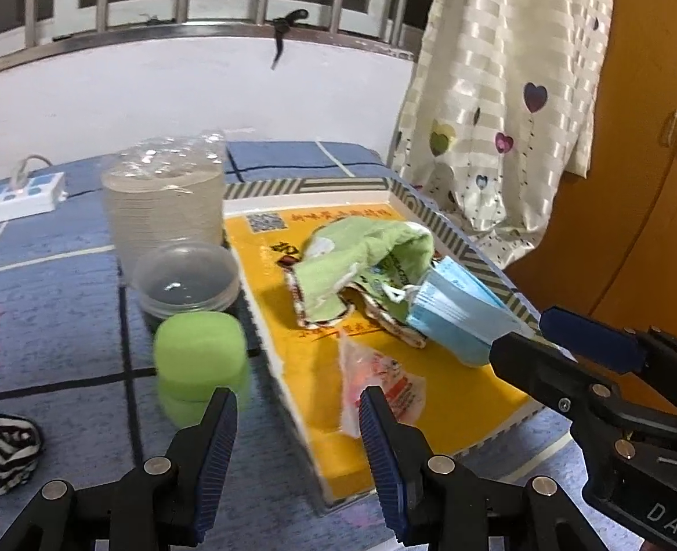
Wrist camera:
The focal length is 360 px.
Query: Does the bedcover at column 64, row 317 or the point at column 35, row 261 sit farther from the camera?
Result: The point at column 35, row 261.
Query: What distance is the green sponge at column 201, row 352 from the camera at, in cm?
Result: Approx. 16.7 centimetres.
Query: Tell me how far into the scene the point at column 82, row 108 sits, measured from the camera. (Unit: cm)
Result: Approx. 45.7 centimetres.
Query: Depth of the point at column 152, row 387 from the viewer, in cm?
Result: Approx. 20.3 centimetres.
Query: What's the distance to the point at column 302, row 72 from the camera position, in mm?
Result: Approx. 602 millimetres.
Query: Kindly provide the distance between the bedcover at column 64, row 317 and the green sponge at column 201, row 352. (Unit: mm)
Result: Approx. 161 millimetres.
